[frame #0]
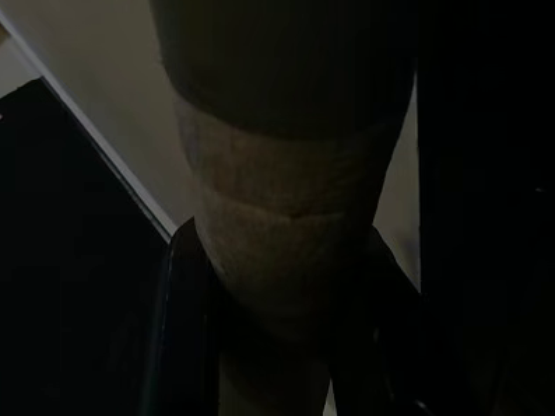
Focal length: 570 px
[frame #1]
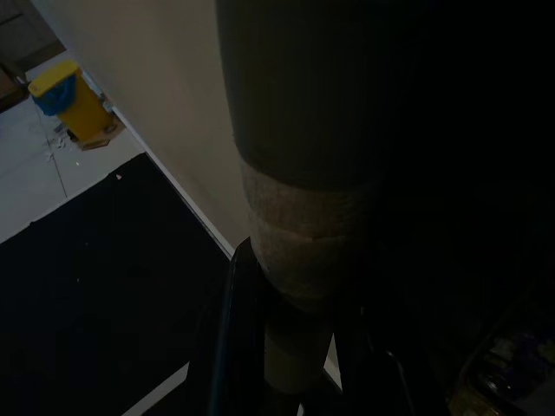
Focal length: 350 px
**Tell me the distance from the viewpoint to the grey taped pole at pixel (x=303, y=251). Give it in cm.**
6.6

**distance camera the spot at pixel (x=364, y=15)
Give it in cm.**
6.5

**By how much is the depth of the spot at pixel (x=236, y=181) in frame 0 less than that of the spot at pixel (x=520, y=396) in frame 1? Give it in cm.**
38.3

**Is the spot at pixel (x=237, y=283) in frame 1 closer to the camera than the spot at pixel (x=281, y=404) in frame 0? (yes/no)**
Yes

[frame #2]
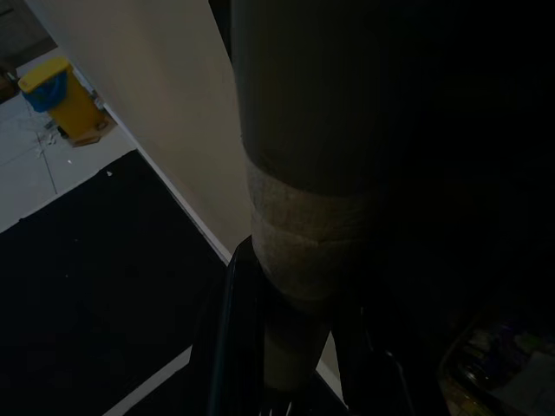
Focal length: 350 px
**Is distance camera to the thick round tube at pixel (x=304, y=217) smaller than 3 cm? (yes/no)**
No

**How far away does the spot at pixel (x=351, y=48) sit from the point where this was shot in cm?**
6.5

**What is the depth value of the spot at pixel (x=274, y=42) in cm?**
6.7

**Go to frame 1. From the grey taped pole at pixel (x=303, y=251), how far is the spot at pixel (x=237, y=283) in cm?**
1.6

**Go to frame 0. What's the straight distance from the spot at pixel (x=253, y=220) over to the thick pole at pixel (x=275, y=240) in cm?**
0.4

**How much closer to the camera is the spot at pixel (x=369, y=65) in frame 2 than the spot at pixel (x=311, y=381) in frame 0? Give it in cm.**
2.9

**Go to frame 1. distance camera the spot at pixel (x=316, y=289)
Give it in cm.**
7.5

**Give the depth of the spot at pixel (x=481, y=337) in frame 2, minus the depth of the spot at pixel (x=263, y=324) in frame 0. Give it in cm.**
37.5

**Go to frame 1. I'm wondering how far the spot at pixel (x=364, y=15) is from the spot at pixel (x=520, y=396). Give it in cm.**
55.0

